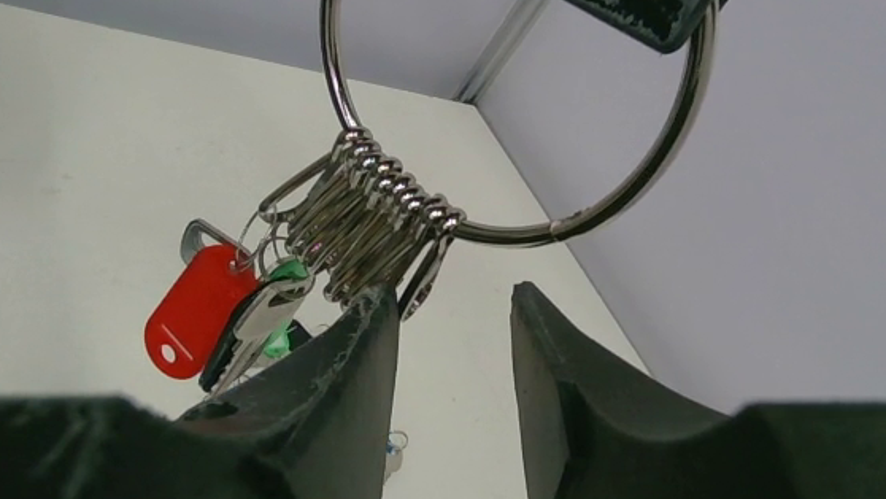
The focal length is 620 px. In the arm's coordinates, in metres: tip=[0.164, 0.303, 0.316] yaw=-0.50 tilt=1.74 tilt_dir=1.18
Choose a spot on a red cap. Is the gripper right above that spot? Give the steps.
Red cap: pixel (196, 312)
Going straight down, the gripper lands at: (455, 295)
Offset right in the picture: about -0.051 m
Offset up in the picture: about 0.013 m, ignoring height (the point only appears below the landing spot because of the viewpoint)
Picture right, in the arm's axes = (cos(yaw), sin(yaw)) = (cos(-0.50), sin(-0.50)) = (0.878, -0.479)
Picture up, in the arm's axes = (-sin(yaw), cos(yaw)) = (0.479, 0.878)
Move = offset right * picture right + offset up * picture up = -0.051 * (0.878, -0.479) + 0.013 * (0.479, 0.878) = (-0.039, 0.036) m
New position = tip + move = (0.164, 0.303) + (-0.039, 0.036) = (0.125, 0.339) m
Length of the move = sqrt((-0.039)^2 + 0.036^2) = 0.053 m
Lined up (within 0.02 m)? 0.053 >= 0.02, so no
